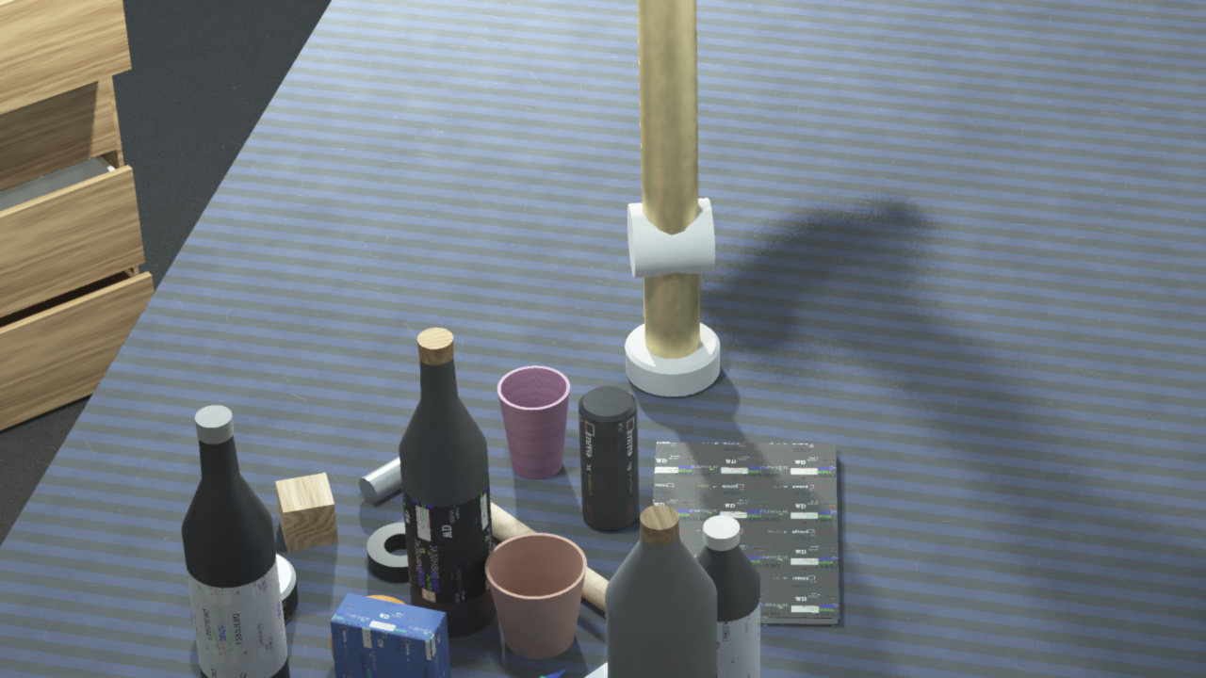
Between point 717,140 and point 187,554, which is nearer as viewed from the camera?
point 187,554

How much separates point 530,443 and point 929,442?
0.383 metres

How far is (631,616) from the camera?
95.79 inches

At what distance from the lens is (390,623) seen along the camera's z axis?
2532 mm

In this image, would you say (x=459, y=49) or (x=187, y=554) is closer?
(x=187, y=554)

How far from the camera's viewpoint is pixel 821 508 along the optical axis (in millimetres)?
2893

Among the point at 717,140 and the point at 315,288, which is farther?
the point at 717,140

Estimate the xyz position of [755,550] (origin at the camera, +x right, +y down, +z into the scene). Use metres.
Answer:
(0.138, 0.192, 2.848)

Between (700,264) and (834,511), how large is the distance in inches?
10.75

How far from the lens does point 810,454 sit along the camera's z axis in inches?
116.49

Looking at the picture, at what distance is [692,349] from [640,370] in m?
0.054

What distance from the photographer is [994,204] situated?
3.309 meters

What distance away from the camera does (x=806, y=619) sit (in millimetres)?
2776

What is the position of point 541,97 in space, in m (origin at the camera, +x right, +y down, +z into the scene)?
(-0.069, -0.270, 3.504)

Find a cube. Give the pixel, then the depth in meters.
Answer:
[306, 512], 2.857 meters

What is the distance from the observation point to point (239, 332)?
10.357 ft

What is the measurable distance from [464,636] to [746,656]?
0.905ft

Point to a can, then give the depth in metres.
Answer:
(609, 458), 2.834 metres

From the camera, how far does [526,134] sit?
3.444 meters
